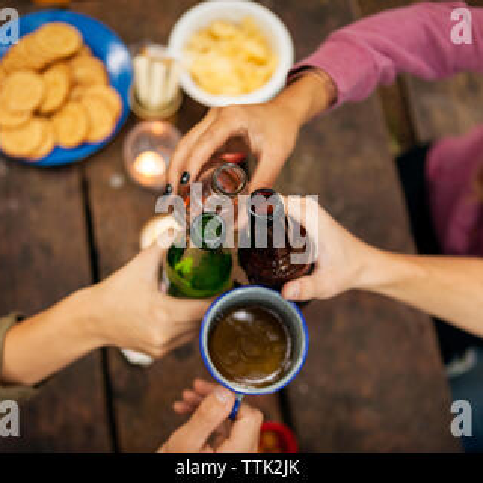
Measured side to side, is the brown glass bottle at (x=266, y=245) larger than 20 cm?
No

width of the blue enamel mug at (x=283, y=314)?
9.6 cm

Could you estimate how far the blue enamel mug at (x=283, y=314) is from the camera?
57.0 cm

